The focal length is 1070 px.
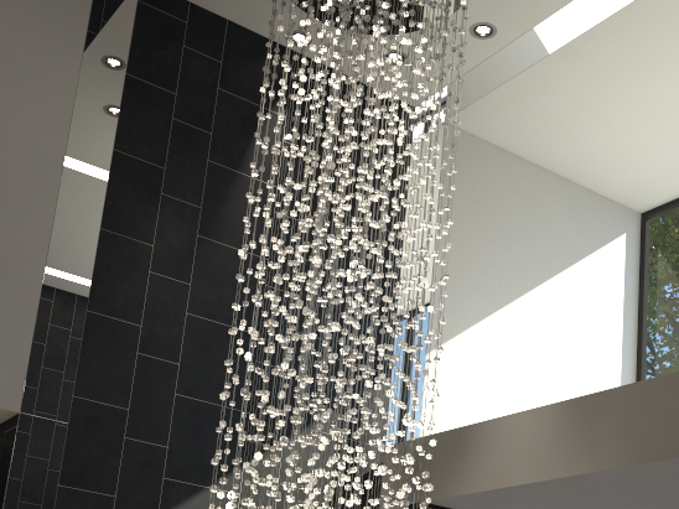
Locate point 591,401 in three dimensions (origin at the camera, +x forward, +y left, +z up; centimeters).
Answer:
(645, -154, -90)

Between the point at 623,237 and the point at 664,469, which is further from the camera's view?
the point at 623,237

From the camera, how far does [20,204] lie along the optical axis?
667 centimetres

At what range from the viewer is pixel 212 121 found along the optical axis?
7.64 m

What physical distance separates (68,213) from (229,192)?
1.19 m

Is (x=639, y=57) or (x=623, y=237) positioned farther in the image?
(x=623, y=237)

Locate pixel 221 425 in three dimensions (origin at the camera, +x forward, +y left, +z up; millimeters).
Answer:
(5880, 660, -949)

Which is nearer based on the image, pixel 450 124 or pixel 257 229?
pixel 257 229

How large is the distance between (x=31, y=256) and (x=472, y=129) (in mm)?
3922

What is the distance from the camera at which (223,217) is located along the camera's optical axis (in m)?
7.46

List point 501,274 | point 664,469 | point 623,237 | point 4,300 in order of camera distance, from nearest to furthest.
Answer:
point 664,469, point 4,300, point 501,274, point 623,237

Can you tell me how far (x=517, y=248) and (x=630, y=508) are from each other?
2627mm

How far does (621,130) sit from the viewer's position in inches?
345

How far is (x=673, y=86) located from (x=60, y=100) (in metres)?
4.37

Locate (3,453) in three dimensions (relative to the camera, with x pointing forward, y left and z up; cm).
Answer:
(632, 202, -119)

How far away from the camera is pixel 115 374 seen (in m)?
6.66

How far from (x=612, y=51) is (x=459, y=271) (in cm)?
194

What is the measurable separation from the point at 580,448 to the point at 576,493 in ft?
1.85

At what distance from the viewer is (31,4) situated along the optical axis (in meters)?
7.14

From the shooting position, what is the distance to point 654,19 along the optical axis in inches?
296

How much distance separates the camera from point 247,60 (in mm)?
7969

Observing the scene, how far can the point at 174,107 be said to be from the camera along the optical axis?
24.6 ft

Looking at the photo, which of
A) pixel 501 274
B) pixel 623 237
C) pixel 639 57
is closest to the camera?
pixel 639 57
